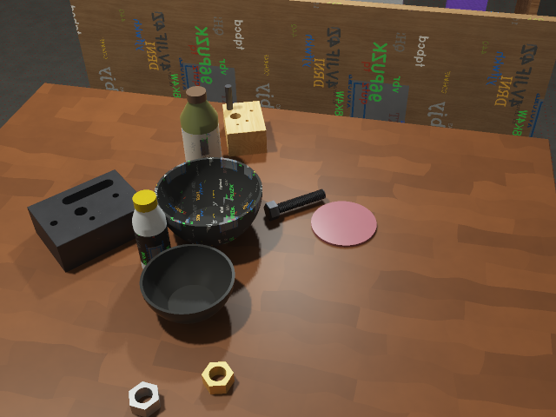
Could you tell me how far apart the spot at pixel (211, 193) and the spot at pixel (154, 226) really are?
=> roughly 17.0 centimeters
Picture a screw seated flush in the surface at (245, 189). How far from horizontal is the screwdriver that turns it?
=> roughly 25 deg
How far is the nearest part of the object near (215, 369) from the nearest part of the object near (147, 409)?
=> roughly 5.1 centimeters
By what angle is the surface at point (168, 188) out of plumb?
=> roughly 14 deg
